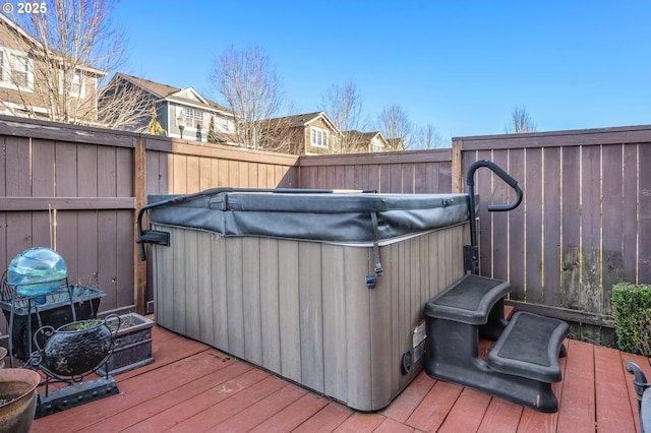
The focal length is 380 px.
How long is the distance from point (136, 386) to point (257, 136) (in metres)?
12.5

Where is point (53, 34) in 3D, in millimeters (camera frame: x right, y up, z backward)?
(-6112, 4102, -8602)

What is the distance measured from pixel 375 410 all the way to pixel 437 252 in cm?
105

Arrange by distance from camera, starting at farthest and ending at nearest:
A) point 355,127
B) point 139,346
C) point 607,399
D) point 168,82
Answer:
point 355,127
point 168,82
point 139,346
point 607,399

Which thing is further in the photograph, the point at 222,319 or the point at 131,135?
the point at 131,135

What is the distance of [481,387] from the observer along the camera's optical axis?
2008 millimetres

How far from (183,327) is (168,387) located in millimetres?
733

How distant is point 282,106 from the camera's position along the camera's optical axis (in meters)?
14.2

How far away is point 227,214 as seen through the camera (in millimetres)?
2291

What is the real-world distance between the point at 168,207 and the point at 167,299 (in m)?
0.70

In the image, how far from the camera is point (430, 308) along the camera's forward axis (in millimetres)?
2199

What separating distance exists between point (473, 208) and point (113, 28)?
9637 mm

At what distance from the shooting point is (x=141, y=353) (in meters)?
2.34

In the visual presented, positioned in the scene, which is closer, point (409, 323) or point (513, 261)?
point (409, 323)

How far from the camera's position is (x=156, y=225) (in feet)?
9.66

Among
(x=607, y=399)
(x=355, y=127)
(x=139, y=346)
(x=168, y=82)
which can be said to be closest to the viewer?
(x=607, y=399)

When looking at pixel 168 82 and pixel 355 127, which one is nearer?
pixel 168 82

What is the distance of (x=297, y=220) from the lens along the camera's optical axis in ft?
6.42

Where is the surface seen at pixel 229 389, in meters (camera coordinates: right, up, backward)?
(-0.51, -0.93, -2.05)

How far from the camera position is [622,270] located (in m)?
2.78

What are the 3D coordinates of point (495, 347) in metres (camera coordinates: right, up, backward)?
(0.91, -0.70, -2.05)

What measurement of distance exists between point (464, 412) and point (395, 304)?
60 centimetres

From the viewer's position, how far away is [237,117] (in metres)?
13.8
